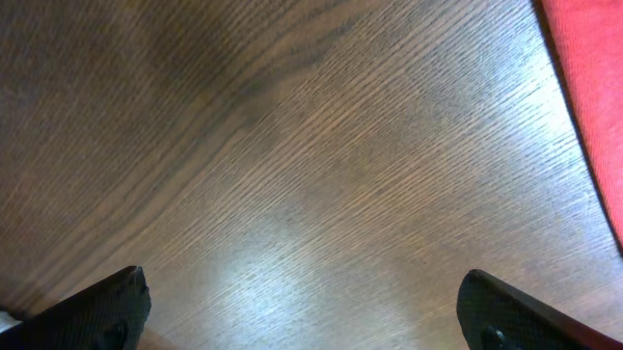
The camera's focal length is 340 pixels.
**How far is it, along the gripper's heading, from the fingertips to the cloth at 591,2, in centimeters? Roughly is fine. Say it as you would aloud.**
seven centimetres

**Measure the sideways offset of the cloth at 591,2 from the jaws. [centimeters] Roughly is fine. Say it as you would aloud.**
right eleven centimetres

